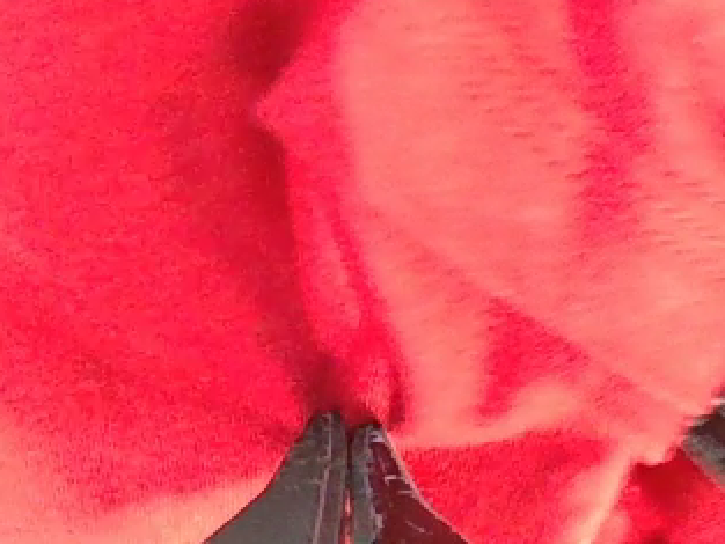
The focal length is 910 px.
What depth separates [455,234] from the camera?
109mm

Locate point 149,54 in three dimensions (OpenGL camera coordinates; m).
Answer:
(-0.025, 0.025, -0.106)

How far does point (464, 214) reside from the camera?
0.353ft

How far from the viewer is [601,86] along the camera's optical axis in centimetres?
10.4

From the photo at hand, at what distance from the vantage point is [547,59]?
103 mm

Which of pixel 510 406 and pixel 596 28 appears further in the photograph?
pixel 510 406

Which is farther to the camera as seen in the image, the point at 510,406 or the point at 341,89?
the point at 510,406

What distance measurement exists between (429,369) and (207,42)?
0.050 metres

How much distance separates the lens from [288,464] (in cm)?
11.5

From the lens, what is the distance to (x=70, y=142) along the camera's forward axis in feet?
0.349

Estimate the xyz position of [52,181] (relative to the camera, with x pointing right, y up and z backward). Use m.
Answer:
(-0.037, 0.011, -0.107)

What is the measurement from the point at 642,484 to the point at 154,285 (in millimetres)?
94

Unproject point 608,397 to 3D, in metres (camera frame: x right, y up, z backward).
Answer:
(0.033, -0.017, -0.122)

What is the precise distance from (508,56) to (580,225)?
22 millimetres

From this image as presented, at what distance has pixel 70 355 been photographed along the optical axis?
11.6 cm

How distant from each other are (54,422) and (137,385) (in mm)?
12

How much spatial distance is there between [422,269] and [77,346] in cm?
4.5

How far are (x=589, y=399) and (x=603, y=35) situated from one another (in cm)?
4.9

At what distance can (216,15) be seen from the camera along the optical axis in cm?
10.8

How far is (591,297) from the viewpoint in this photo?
4.39 inches
